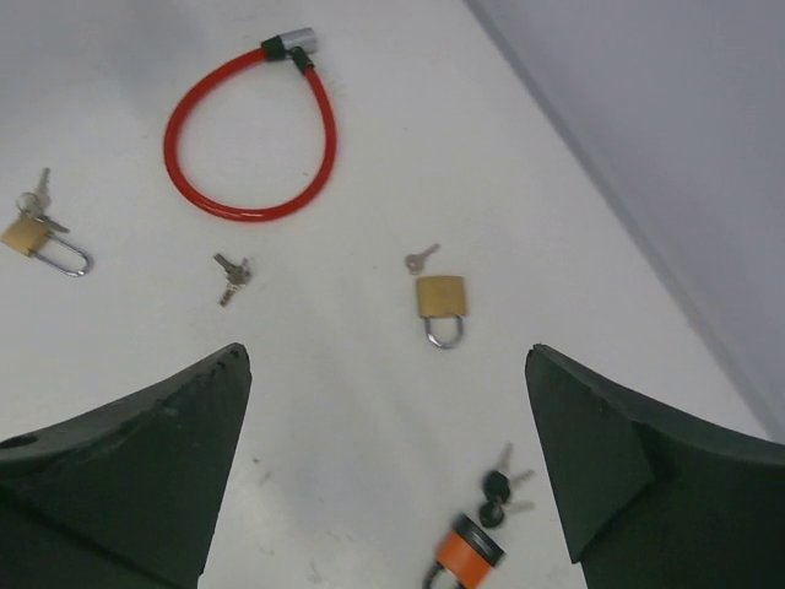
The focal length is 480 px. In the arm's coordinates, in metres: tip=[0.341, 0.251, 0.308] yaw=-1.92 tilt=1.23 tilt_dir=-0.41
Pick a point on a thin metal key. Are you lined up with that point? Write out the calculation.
Thin metal key: pixel (238, 273)
Where the gripper would land if lowered vertically: (333, 427)
Offset right in the picture ≈ -0.095 m
Offset up in the picture ≈ 0.138 m
Picture right, in the arm's axes = (cos(yaw), sin(yaw)) = (cos(-1.92), sin(-1.92)) = (-0.342, -0.940)
Picture up, in the arm's axes = (-sin(yaw), cos(yaw)) = (0.940, -0.342)
Move = offset right × picture right + offset up × picture up = -0.095 × (-0.342, -0.940) + 0.138 × (0.940, -0.342) = (0.162, 0.042) m
New position = tip + move = (0.341, 0.251) + (0.162, 0.042) = (0.503, 0.293) m
Length of the move = √(0.162² + 0.042²) = 0.167 m
Lined up (within 0.02 m)? 0.167 ≥ 0.02, so no
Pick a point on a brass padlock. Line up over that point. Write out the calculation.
Brass padlock: pixel (439, 293)
Where the gripper would land if lowered vertically: (333, 427)
Offset right in the picture ≈ 0.096 m
Offset up in the picture ≈ 0.127 m
Picture right, in the arm's axes = (cos(yaw), sin(yaw)) = (cos(-1.92), sin(-1.92)) = (-0.342, -0.940)
Picture up, in the arm's axes = (-sin(yaw), cos(yaw)) = (0.940, -0.342)
Move = offset right × picture right + offset up × picture up = 0.096 × (-0.342, -0.940) + 0.127 × (0.940, -0.342) = (0.087, -0.134) m
New position = tip + move = (0.341, 0.251) + (0.087, -0.134) = (0.428, 0.117) m
Length of the move = √(0.087² + (-0.134)²) = 0.160 m
Lined up already (within 0.02 m)? 0.160 ≥ 0.02, so no
